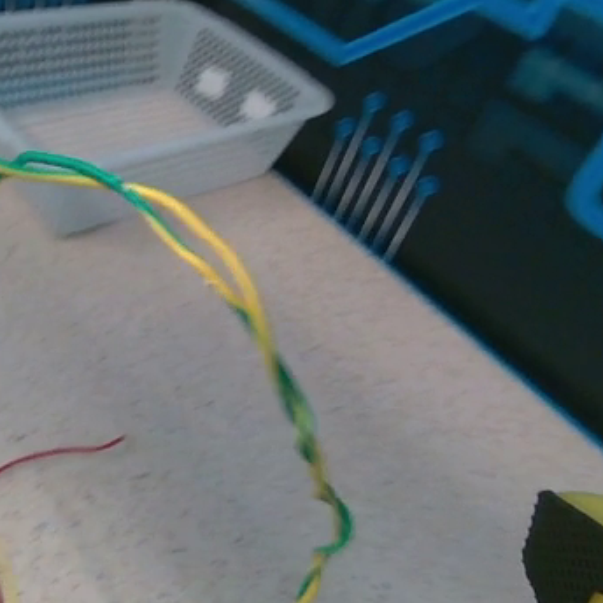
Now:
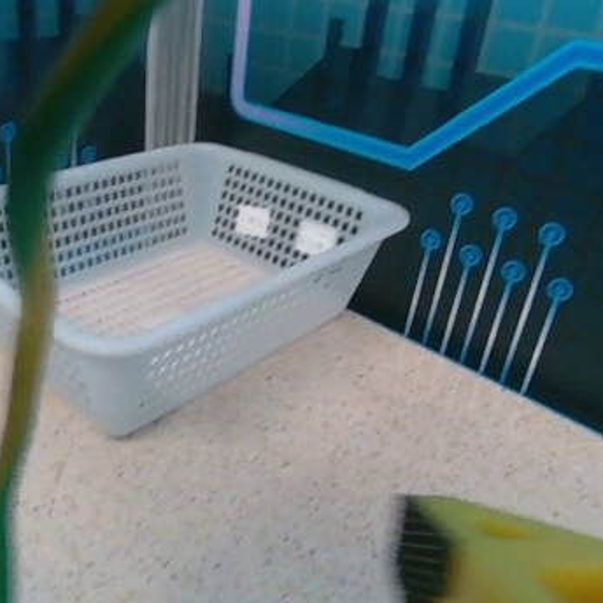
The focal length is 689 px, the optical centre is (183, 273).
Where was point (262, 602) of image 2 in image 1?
[134, 358]
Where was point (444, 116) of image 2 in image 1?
[374, 25]
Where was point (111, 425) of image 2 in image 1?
[55, 225]
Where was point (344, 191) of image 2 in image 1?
[287, 72]
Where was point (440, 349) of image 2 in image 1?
[334, 215]
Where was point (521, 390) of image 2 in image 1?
[384, 258]
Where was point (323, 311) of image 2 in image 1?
[249, 167]
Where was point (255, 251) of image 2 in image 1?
[208, 108]
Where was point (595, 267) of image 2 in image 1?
[453, 173]
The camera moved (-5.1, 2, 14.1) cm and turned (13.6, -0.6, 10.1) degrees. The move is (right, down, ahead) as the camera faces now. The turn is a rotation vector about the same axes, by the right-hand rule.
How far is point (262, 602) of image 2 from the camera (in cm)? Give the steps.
Match in image 1: (134, 358)
Lens distortion: small
Corrected for the turn = (134, 358) rotated by (-13.6, 0.6, -10.1) degrees = (170, 539)
Shift in x = 170 - 262 = -92 px
Pixels from centre = 170 - 183 = -13 px
Depth = (focal length × move right - pixels from centre × move ahead) / shift = (689 × (-5.1) - (-13) × 14.1) / (-92) = (-3513.9 - (-183.3)) / (-92) = -3330.6 / (-92) = 36.2 cm
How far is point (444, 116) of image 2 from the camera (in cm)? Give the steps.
Match in image 1: (374, 25)
Lens distortion: small
Corrected for the turn = (374, 25) rotated by (-13.6, 0.6, -10.1) degrees = (340, 169)
Shift in x = 340 - 444 = -104 px
Pixels from centre = 340 - 183 = 157 px
Depth = (focal length × move right - pixels from centre × move ahead) / shift = (689 × (-5.1) - 157 × 14.1) / (-104) = (-3513.9 - 2213.7) / (-104) = -5727.6 / (-104) = 55.1 cm
